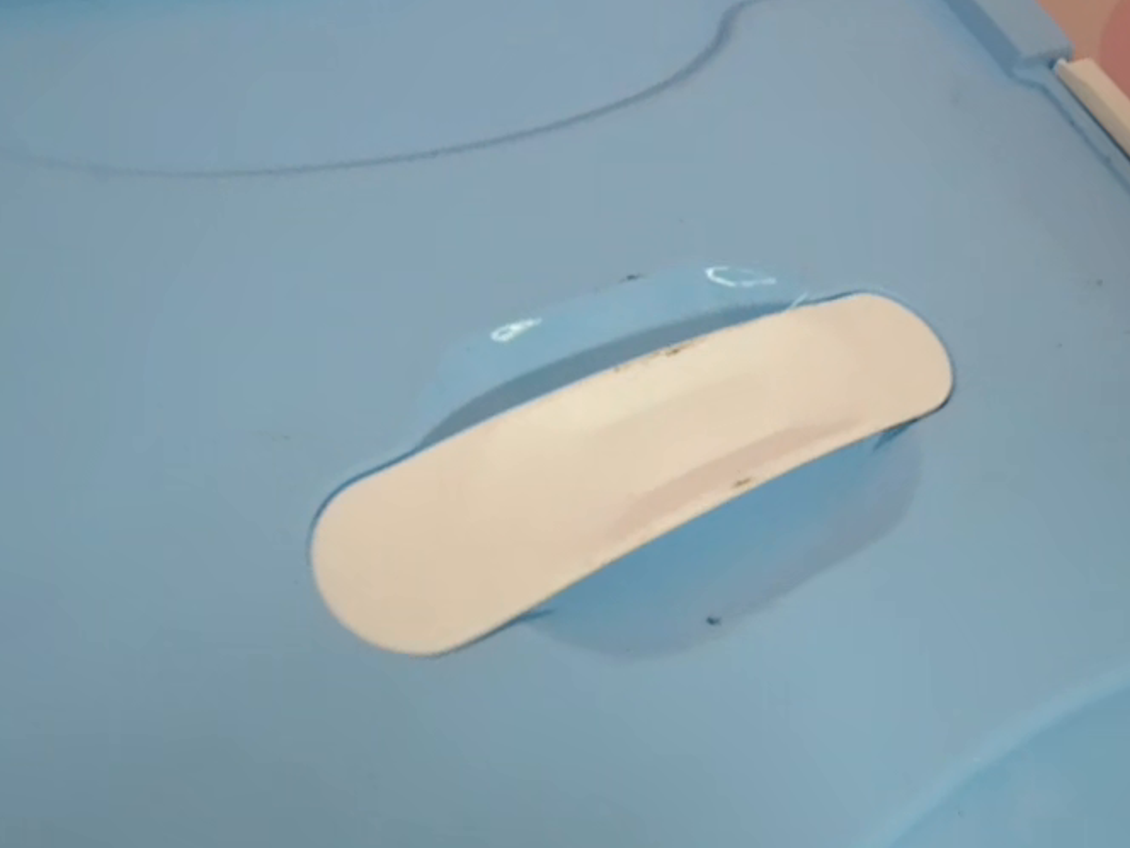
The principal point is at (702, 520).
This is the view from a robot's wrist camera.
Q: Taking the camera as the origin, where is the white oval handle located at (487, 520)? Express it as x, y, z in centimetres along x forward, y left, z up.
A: 14.4, 2.2, 0.1
